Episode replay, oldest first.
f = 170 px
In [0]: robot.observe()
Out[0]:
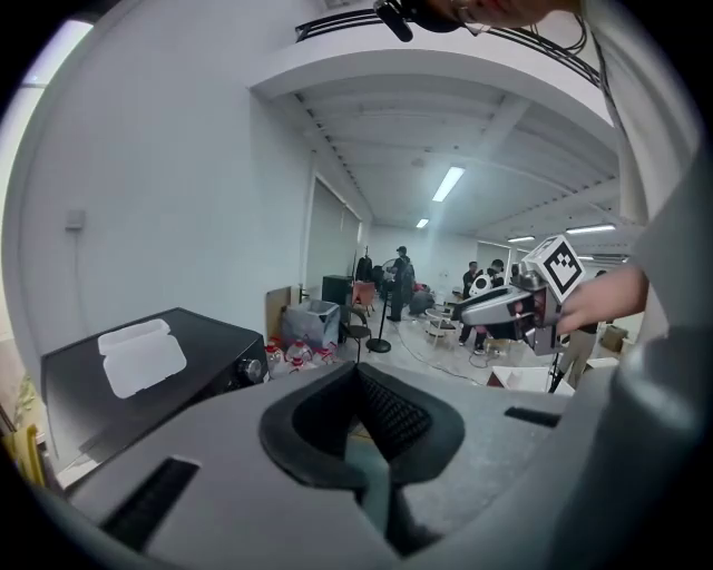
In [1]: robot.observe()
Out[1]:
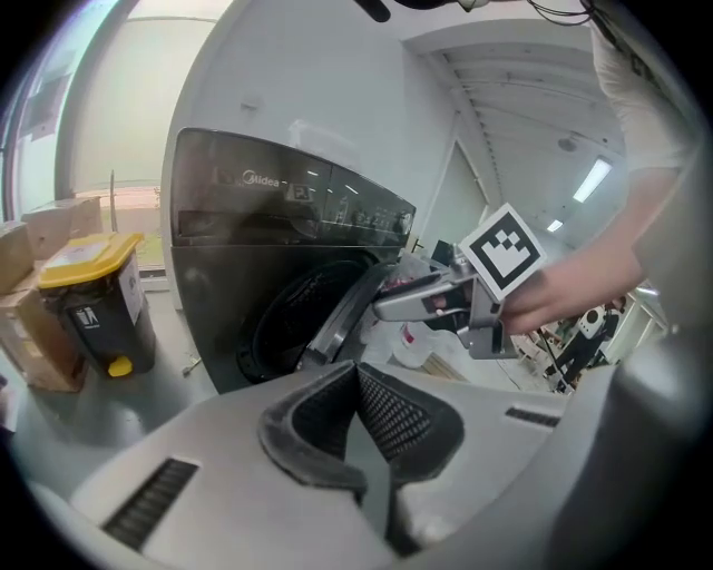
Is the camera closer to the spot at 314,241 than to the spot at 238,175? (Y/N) N
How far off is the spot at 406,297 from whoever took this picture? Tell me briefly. Around 0.18m.
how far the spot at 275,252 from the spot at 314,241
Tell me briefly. 0.07m or so.
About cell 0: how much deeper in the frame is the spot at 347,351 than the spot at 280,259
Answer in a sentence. Depth difference is 0.79m.
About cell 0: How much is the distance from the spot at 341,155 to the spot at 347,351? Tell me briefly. Approximately 3.08m.
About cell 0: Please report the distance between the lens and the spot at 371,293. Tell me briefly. 4.16m from the camera.
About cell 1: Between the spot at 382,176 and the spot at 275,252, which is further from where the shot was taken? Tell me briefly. the spot at 382,176
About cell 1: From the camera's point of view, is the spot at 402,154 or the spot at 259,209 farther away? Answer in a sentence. My answer is the spot at 402,154.
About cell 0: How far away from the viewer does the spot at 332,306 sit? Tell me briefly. 2.10m from the camera.
